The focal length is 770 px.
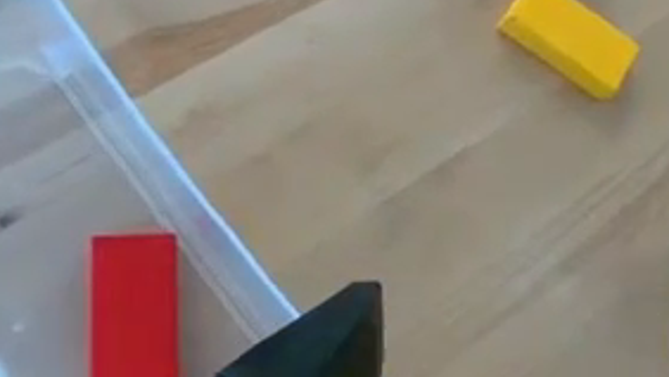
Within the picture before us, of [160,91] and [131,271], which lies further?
[160,91]

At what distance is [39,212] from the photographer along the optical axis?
30.8 centimetres

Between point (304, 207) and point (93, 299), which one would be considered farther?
point (304, 207)

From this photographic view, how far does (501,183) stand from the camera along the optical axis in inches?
13.09

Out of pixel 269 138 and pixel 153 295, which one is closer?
pixel 153 295

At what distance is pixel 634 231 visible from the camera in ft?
1.098

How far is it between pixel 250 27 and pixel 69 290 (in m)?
0.126

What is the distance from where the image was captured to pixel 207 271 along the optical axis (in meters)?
0.310

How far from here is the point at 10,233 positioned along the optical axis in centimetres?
30.6

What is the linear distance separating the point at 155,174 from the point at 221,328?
0.215 ft

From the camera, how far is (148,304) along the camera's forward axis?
0.288 meters

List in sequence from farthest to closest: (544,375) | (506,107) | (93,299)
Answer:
1. (506,107)
2. (544,375)
3. (93,299)

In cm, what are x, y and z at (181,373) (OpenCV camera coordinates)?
(-5.5, 6.9, 30.0)

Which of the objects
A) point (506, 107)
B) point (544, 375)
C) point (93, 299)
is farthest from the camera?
point (506, 107)

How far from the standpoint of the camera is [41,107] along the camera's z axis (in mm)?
317

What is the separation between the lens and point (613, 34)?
0.338 m

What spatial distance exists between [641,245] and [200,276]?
0.192 metres

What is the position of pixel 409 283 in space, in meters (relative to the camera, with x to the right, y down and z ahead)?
(0.032, 0.039, 0.318)

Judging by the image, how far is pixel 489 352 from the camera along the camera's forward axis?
31.5cm

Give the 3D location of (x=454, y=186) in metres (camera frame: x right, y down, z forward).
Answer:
(0.052, -0.001, 0.330)

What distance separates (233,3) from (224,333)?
0.450ft

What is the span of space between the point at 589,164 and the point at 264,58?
0.497 ft

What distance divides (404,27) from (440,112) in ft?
0.138
